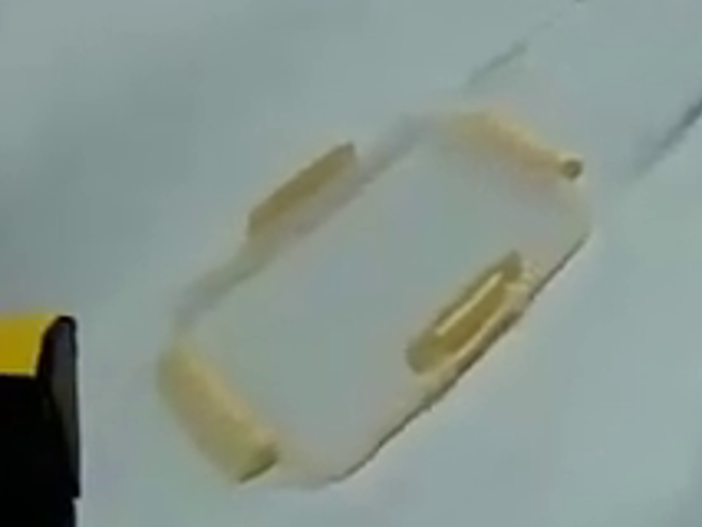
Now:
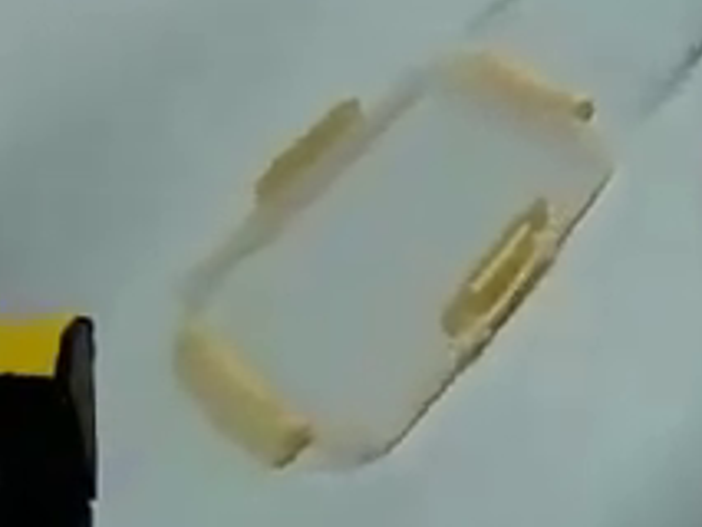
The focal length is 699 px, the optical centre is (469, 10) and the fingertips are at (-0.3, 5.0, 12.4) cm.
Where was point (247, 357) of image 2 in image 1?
[227, 377]
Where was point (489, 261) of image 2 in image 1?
[457, 307]
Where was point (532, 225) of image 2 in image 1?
[504, 276]
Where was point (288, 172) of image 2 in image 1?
[281, 208]
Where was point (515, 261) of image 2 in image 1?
[484, 309]
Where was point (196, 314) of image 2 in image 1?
[183, 332]
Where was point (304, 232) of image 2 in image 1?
[293, 265]
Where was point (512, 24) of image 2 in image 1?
[513, 79]
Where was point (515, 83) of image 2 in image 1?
[507, 143]
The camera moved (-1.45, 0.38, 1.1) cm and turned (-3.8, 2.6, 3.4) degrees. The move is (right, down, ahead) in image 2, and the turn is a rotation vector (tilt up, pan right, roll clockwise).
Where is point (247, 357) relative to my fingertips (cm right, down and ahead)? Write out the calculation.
Match in image 1: (227, 377)
Lens distortion: too large to triangulate
Depth ≈ 23.3 cm
Right of the camera ≈ -8.5 cm
Down from the camera ≈ 13.3 cm
From the fingertips = (right, down, depth) - fingertips = (-8.5, 13.3, 23.3) - (-0.3, 5.0, 12.4) = (-8.2, 8.3, 10.9) cm
If I closed now, would that point be between the fingertips? no
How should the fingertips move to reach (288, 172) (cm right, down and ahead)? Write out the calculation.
Match in image 1: (281, 208)
Lens distortion: too large to triangulate
Depth ≈ 27.8 cm
Right of the camera ≈ -7.5 cm
Down from the camera ≈ 6.8 cm
From the fingertips = (right, down, depth) - fingertips = (-7.5, 6.8, 27.8) - (-0.3, 5.0, 12.4) = (-7.2, 1.8, 15.4) cm
If I closed now, would that point be between the fingertips? no
